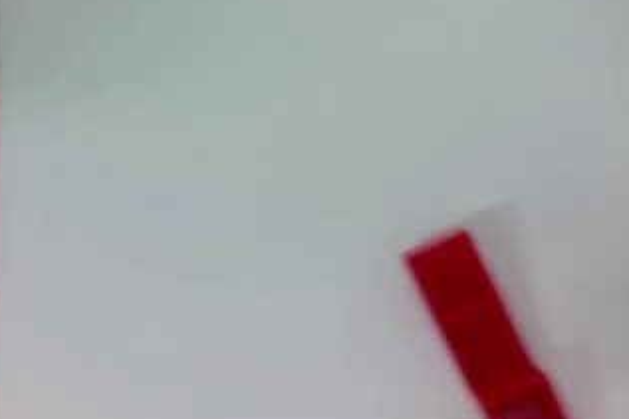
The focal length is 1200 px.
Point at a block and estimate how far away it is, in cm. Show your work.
Pixel: (491, 352)
Edges: (458, 366), (518, 334)
Apparent span = sqrt((518 - 458)^2 + (366 - 334)^2) = 68 px
Actual span ≈ 1.5 cm
Depth = focal length * actual span / apparent span = 1200 * 1.5 / 68 = 26.5 cm
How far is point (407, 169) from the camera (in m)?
0.286
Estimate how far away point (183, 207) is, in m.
0.293
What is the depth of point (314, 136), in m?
0.293
